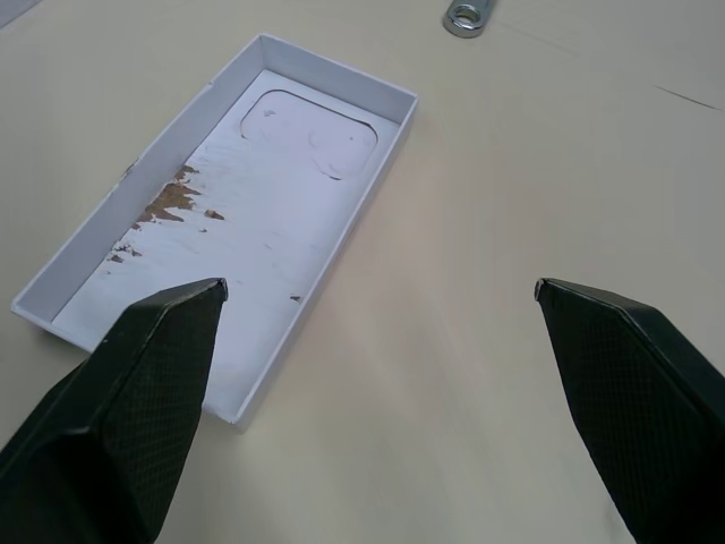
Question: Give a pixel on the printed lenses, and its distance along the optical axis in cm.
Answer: This photo doesn't show any printed lenses.

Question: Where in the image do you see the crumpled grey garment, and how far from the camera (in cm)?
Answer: The camera can't see the crumpled grey garment from here.

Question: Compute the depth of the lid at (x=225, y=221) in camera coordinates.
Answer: About 22.9 cm.

